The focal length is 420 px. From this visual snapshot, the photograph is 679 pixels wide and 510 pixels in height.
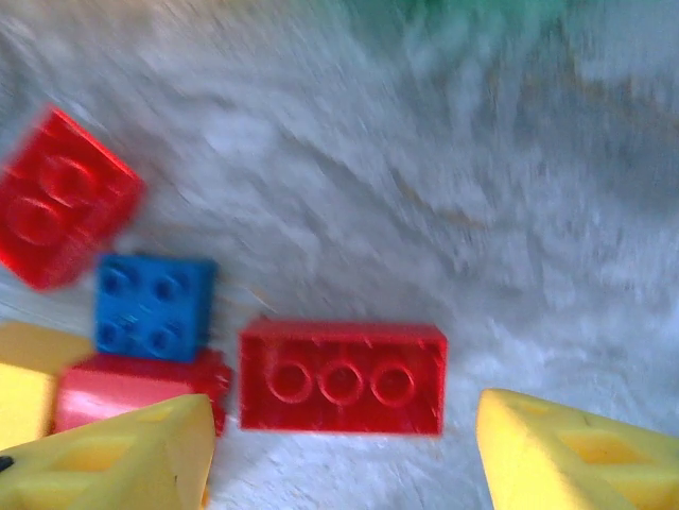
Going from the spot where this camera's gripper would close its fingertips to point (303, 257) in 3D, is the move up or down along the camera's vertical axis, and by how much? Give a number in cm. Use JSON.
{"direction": "up", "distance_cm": 3.5}

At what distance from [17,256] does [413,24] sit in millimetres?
147

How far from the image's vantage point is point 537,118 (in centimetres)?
14.3

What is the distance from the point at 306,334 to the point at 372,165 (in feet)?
0.204

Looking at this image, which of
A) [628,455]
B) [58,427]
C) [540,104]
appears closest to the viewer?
[628,455]

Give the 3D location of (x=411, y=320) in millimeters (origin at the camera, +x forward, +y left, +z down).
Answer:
(148, -25, 23)

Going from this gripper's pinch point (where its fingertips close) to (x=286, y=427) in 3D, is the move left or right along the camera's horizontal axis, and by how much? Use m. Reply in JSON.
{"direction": "left", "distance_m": 0.018}

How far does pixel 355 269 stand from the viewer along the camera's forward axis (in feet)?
0.483

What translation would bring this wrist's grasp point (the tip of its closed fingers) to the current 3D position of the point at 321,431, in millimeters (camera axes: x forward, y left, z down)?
(35, 7, 19)

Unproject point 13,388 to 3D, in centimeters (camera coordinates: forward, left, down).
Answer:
(11.9, 9.5, 3.8)

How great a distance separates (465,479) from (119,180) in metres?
0.158

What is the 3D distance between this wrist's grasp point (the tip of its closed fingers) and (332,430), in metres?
0.039

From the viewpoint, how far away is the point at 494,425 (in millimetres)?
84

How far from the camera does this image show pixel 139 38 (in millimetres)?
141

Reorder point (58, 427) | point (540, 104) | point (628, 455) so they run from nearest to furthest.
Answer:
point (628, 455), point (58, 427), point (540, 104)

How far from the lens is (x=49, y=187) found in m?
0.124

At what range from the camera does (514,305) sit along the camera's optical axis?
0.148m

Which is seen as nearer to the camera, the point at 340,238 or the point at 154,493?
the point at 154,493

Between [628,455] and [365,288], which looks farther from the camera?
[365,288]

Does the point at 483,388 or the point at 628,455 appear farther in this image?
the point at 483,388

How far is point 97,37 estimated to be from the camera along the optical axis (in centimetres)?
14.1

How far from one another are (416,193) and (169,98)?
92 mm

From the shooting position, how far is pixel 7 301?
0.487 ft

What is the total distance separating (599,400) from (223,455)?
0.140 m

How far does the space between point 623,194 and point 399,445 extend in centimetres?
12.0

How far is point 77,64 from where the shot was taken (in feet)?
0.465

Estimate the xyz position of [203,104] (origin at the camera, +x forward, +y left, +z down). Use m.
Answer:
(0.143, 0.048, -0.052)
